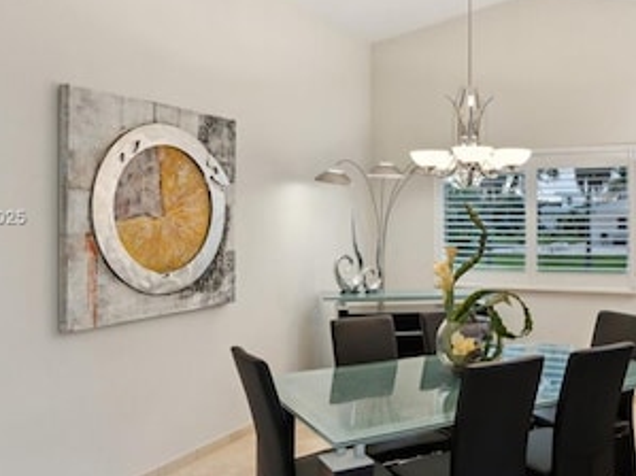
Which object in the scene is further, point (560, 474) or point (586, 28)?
point (586, 28)

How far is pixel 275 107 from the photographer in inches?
190

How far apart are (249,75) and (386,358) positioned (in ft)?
7.03

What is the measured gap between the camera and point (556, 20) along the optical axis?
5.13m

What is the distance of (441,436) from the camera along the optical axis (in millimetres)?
3166

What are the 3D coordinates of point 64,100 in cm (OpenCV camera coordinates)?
(-116, -65, 335)

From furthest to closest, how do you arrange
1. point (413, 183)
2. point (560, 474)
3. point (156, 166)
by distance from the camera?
point (413, 183), point (156, 166), point (560, 474)

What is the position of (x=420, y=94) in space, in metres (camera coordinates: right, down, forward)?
(0.94, -1.30, 5.80)

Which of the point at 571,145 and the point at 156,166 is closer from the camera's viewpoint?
the point at 156,166

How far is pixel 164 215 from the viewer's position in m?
3.86

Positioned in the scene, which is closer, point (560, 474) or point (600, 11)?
point (560, 474)

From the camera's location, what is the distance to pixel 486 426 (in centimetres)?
227

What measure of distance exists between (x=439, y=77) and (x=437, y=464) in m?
3.88

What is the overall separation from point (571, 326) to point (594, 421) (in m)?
2.80

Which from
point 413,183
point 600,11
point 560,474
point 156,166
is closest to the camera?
point 560,474

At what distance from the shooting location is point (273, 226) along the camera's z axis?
4829mm

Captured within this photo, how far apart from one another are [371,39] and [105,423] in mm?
3921

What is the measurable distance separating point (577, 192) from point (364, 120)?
2.02 meters

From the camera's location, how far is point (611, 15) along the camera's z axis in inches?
192

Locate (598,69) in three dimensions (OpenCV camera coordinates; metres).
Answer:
(2.27, -1.37, 4.95)

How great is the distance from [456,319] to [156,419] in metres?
1.94

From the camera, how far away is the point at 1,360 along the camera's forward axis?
315 centimetres

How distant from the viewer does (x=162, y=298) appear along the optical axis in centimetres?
387
